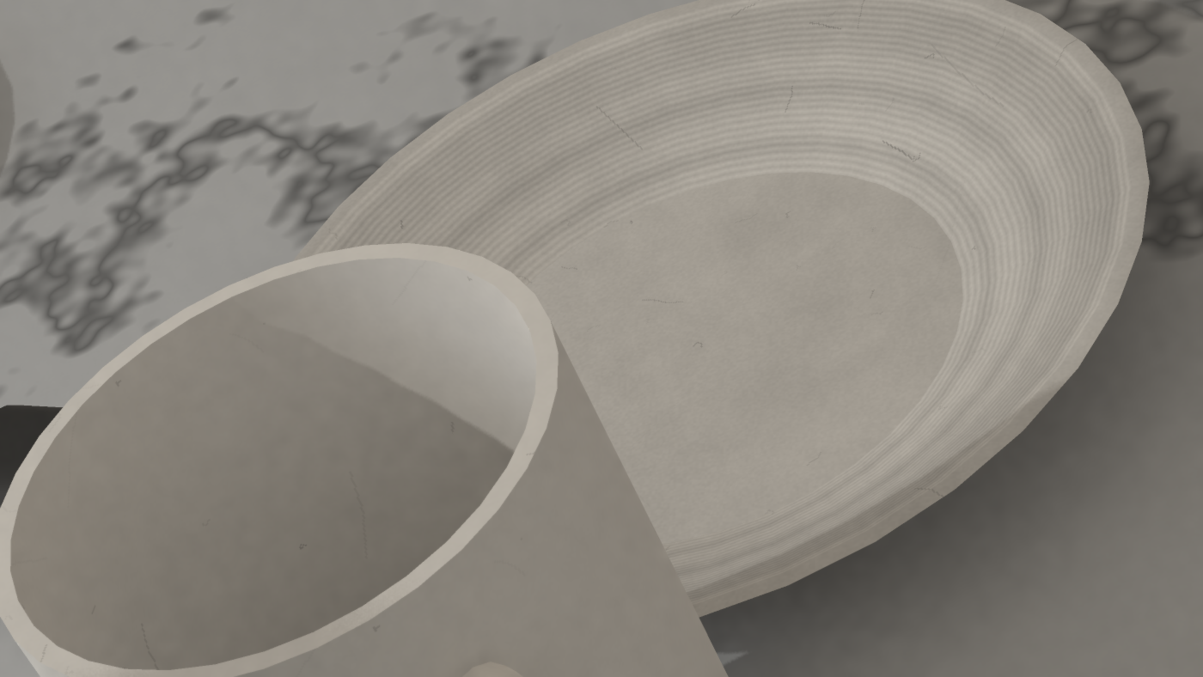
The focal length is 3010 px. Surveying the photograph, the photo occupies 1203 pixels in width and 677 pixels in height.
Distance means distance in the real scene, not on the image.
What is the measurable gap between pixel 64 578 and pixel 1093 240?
7.48 inches

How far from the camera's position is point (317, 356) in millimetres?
433

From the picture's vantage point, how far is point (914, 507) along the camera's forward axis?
0.470 m

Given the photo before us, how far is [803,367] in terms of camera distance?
1.751 ft

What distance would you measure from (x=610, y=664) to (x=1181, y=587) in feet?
0.386

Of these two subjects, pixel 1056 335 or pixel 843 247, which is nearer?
pixel 1056 335

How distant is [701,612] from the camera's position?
1.543 ft

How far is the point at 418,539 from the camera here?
1.494 ft

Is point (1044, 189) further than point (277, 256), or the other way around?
point (277, 256)

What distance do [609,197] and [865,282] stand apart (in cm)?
6.7

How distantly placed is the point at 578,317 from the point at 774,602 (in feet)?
0.299

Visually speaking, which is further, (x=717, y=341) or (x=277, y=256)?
(x=277, y=256)

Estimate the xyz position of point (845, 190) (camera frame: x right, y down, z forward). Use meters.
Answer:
(0.046, -0.028, 0.567)

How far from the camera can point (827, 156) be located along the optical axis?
575mm

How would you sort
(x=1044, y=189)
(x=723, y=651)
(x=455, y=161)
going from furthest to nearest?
(x=455, y=161) > (x=1044, y=189) > (x=723, y=651)

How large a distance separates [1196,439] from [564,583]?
0.492ft

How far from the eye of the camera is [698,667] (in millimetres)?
414

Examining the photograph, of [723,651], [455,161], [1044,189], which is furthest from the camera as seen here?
[455,161]

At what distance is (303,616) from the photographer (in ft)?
1.493

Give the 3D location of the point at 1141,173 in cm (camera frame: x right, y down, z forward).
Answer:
(9.2, -2.8, 51.1)

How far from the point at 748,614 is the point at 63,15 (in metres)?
0.317

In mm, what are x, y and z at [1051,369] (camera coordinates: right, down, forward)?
(72, 5, 484)

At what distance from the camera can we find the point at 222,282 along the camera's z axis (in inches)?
24.75
